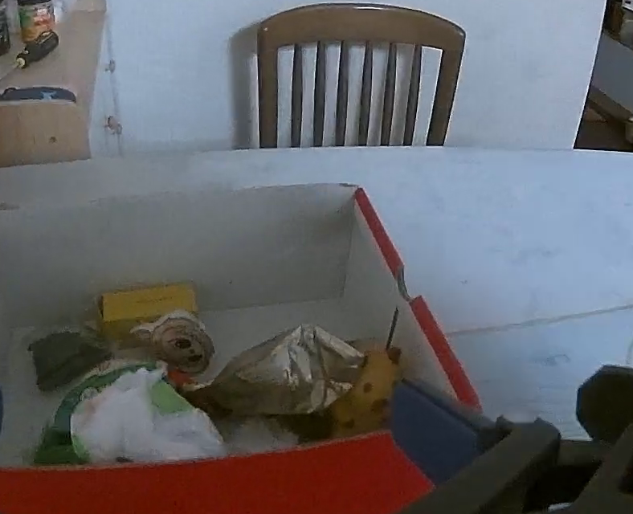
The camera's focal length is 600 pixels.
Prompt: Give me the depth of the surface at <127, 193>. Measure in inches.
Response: 23.4

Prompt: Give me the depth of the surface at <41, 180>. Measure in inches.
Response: 23.7

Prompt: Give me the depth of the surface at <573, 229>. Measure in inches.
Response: 24.5

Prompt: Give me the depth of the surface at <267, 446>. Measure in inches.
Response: 13.5

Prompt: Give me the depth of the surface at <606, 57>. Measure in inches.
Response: 110.9

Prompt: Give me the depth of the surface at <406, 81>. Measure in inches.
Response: 50.4

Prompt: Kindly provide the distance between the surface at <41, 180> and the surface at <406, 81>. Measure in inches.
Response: 35.2

